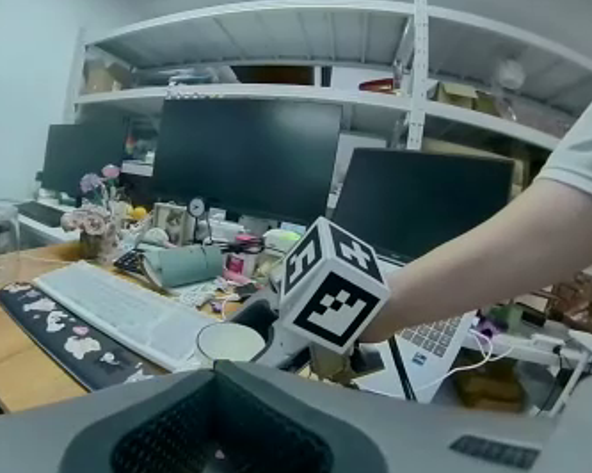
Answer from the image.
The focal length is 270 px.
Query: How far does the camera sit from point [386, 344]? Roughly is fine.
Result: 434 millimetres.
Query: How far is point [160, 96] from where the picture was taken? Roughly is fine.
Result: 1145 millimetres.
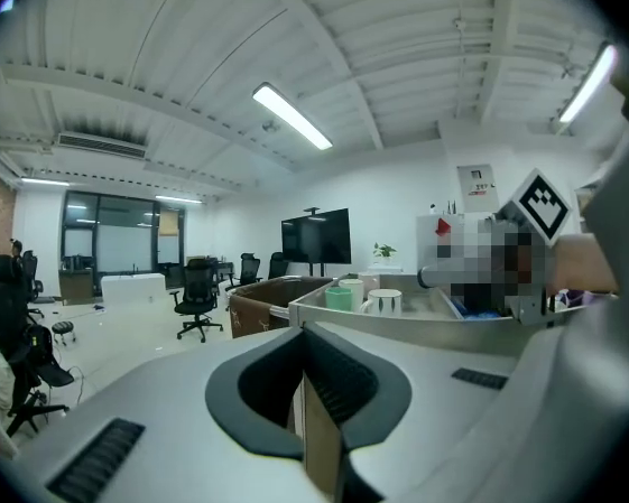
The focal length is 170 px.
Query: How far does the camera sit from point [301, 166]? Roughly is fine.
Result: 3038 millimetres.
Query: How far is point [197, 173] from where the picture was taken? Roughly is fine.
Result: 3000 millimetres.
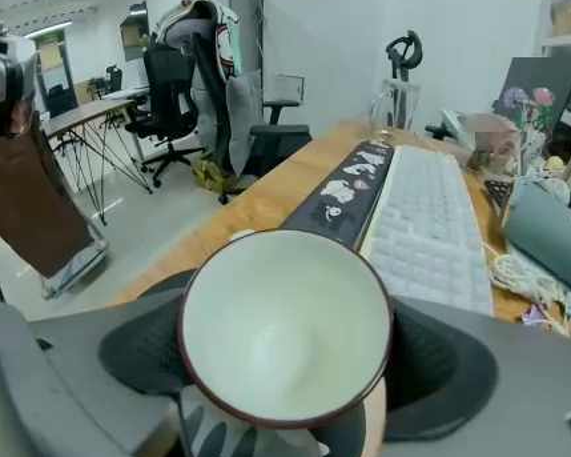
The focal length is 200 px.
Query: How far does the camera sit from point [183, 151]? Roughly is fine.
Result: 1701 millimetres.
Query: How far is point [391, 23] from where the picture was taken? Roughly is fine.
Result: 786 millimetres.
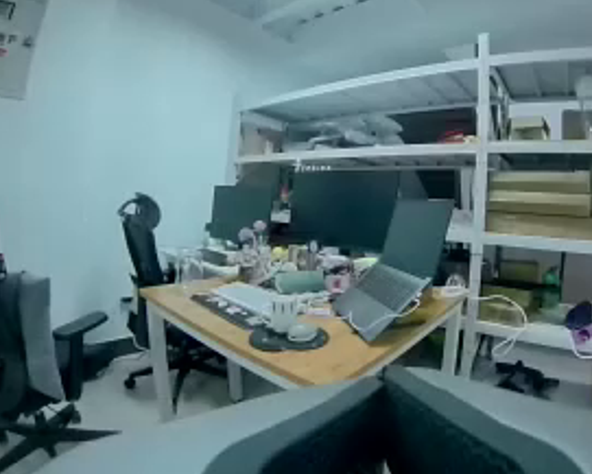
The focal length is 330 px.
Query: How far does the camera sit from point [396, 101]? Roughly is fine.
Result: 2062 millimetres.
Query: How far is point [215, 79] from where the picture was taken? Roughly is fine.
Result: 2507 millimetres.
